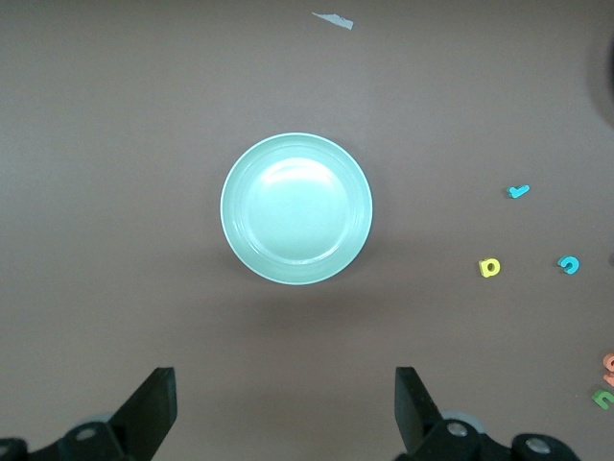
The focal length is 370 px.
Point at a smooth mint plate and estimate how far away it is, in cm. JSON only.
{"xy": [297, 206], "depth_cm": 50.1}
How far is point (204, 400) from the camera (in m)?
0.543
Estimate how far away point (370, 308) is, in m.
0.526
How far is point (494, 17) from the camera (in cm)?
47.8
